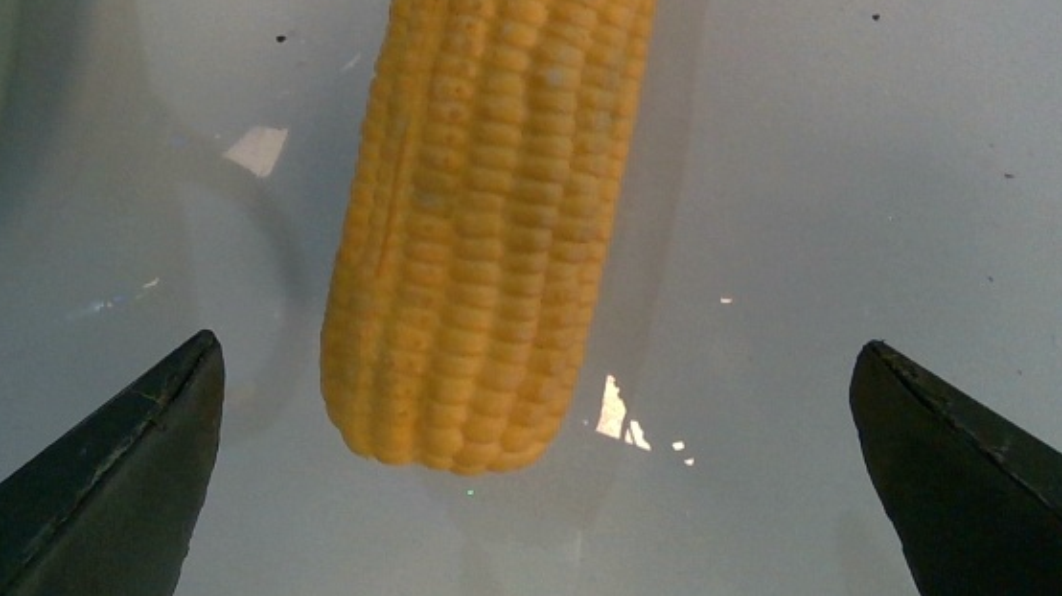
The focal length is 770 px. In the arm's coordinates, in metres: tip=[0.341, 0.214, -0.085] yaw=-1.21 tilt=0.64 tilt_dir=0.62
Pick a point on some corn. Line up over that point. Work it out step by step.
Corn: pixel (508, 68)
Where the gripper would land: (551, 342)
Offset right in the image ~ -0.006 m
Offset up in the image ~ 0.044 m
Image right, in the arm's axes = (cos(yaw), sin(yaw)) = (cos(-1.21), sin(-1.21)) = (0.353, -0.936)
Image up, in the arm's axes = (-sin(yaw), cos(yaw)) = (0.936, 0.353)
Move = offset right * image right + offset up * image up = -0.006 * (0.353, -0.936) + 0.044 * (0.936, 0.353) = (0.039, 0.021) m
Goal = tip + move = (0.341, 0.214) + (0.039, 0.021) = (0.380, 0.235) m
Length of the move = sqrt(0.039**2 + 0.021**2) = 0.044 m
Already lined up (within 0.02 m)? 0.044 >= 0.02, so no
